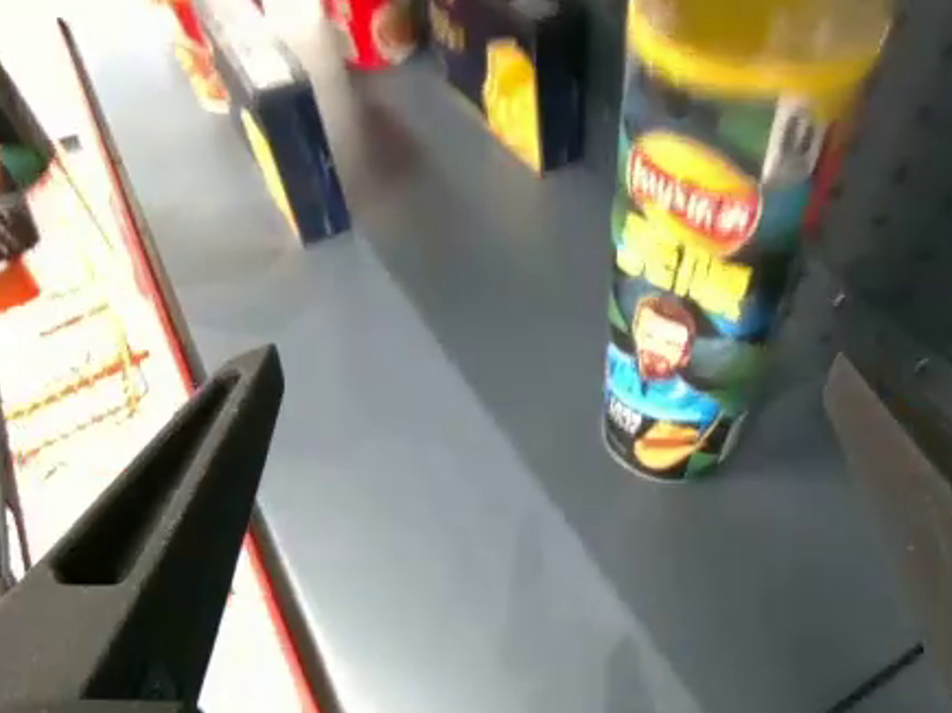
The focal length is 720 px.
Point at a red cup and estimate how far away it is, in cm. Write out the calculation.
Position in the image: (377, 47)
Endpoints: (338, 34), (414, 34)
Size in the image = 414 - 338 = 76 px
Real size ~ 6.0 cm
Depth = focal length * real size / size in the image = 720 * 6.0 / 76 = 56.8 cm
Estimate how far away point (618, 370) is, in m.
0.305
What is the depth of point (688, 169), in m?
0.211
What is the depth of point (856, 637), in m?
0.290
